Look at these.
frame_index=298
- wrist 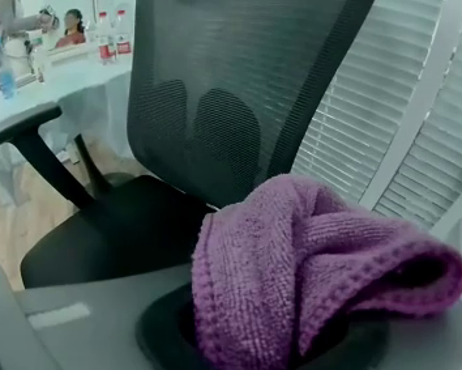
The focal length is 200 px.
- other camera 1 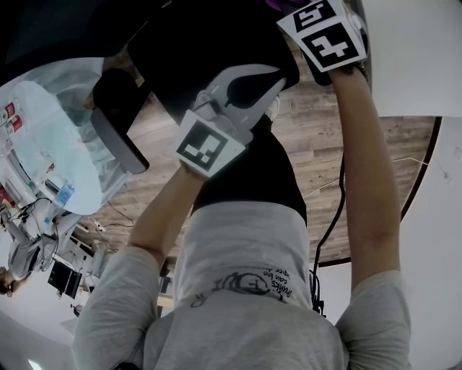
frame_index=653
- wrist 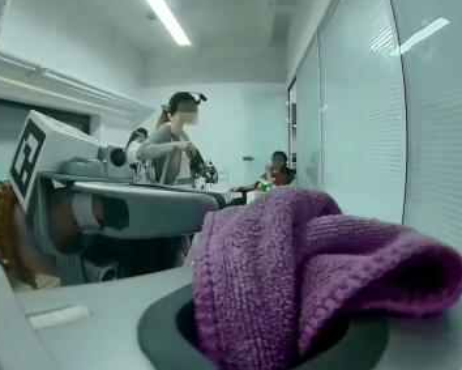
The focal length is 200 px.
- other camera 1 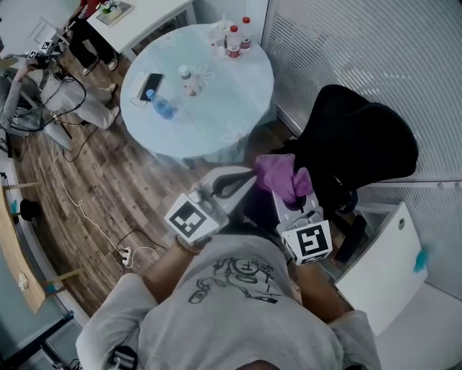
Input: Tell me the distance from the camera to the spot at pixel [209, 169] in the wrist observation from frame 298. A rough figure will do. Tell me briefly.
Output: Maybe 38 centimetres.
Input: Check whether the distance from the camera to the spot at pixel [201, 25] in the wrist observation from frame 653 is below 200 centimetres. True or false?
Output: False
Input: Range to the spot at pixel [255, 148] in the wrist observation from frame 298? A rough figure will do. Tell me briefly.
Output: 30 centimetres.
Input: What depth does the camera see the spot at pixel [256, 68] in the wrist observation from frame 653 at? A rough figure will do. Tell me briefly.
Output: It's about 318 centimetres away.
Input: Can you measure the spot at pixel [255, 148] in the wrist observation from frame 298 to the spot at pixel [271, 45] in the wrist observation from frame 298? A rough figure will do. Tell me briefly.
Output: Best guess: 15 centimetres.
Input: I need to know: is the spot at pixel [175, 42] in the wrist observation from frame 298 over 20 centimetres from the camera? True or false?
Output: True
